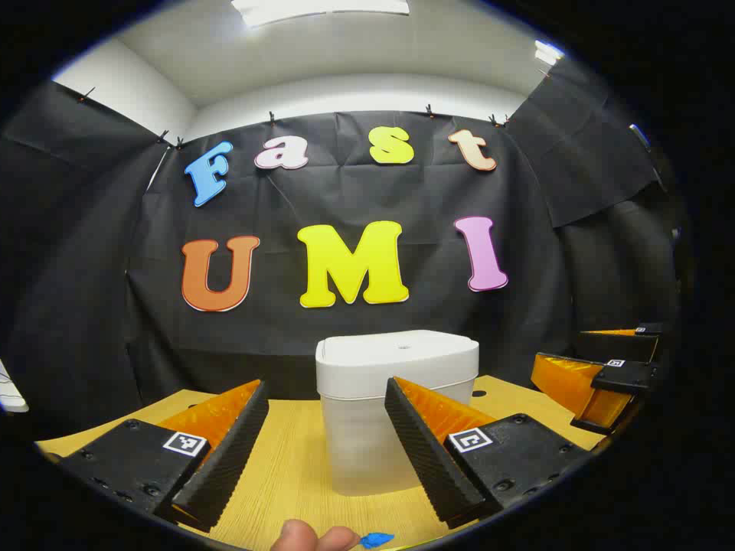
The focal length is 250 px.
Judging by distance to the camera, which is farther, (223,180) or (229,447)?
(223,180)

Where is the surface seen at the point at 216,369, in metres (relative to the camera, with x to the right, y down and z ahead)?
(-0.490, 0.360, 0.645)

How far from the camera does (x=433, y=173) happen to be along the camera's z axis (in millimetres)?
868

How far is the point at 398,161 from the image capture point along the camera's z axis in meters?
0.876

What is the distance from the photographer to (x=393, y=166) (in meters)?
0.870

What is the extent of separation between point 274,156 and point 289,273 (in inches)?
21.87

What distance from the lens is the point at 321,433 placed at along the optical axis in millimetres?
457

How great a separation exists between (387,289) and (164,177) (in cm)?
107.2

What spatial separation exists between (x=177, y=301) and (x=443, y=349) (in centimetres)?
83.0

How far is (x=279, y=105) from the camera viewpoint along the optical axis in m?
0.949

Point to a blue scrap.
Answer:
(376, 539)

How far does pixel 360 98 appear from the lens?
0.982 meters

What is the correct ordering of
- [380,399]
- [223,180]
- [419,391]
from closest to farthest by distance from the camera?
1. [419,391]
2. [380,399]
3. [223,180]

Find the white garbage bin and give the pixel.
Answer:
[360,434]

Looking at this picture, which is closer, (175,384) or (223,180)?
(175,384)

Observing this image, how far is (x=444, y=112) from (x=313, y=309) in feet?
3.948

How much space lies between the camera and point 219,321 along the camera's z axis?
0.670 meters

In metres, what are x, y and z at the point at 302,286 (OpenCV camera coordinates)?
(-0.203, 0.039, 0.742)

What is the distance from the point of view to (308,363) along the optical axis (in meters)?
0.705
